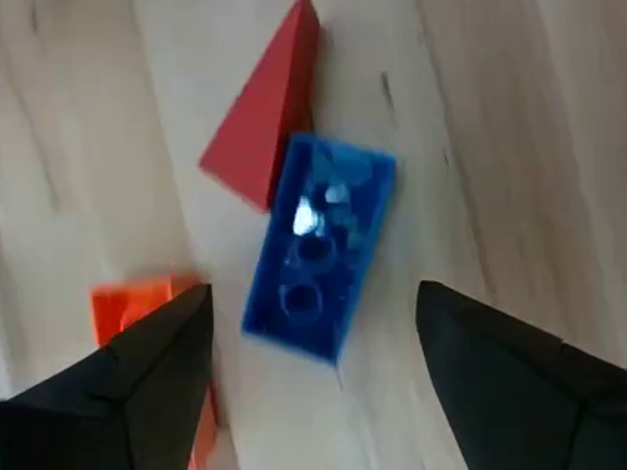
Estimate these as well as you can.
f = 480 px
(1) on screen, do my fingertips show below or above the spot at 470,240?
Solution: below
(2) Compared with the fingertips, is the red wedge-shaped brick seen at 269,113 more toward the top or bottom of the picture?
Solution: top
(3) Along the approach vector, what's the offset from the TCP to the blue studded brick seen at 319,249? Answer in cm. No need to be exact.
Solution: 4 cm
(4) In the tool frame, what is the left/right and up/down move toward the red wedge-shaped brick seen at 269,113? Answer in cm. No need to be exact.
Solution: left: 1 cm, up: 4 cm
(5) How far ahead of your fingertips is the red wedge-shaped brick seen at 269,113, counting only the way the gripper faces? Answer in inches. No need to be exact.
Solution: 2 in
